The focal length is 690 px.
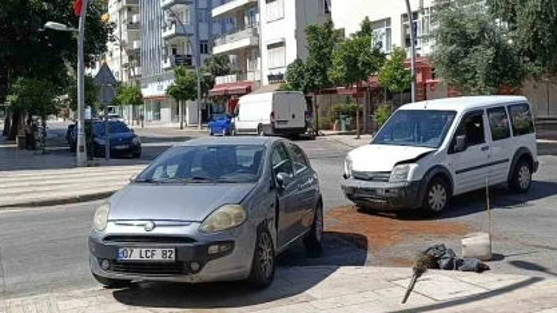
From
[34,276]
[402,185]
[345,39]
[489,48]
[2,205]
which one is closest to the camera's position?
[34,276]

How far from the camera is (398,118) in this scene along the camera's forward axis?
12.6 m

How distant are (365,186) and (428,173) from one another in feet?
3.37

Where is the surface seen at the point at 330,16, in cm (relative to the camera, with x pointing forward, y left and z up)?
(4791, -367, 983)

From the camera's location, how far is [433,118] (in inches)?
478

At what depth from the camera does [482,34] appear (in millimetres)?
23778

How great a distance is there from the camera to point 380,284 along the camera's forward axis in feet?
22.8

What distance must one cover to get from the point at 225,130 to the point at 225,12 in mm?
22520

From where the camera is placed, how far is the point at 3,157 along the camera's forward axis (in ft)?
94.2

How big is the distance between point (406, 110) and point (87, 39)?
30.3 metres

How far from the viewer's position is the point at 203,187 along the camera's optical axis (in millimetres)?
7136

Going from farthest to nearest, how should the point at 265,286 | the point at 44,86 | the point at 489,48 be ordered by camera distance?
the point at 44,86 > the point at 489,48 > the point at 265,286

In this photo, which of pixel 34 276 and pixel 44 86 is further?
pixel 44 86

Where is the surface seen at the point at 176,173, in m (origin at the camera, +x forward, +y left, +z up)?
(7.72, 1.12, -0.18)

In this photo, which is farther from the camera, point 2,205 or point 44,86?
point 44,86

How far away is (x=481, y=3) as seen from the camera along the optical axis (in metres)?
25.1

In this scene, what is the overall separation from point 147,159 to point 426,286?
21109 millimetres

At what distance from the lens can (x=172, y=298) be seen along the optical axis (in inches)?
265

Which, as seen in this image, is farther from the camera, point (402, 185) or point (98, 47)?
point (98, 47)

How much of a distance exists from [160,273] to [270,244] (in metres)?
1.24

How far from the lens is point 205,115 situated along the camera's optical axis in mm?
68911

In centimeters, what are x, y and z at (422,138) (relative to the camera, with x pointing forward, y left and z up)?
(1173, -248, 31)

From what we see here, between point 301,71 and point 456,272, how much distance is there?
34748mm
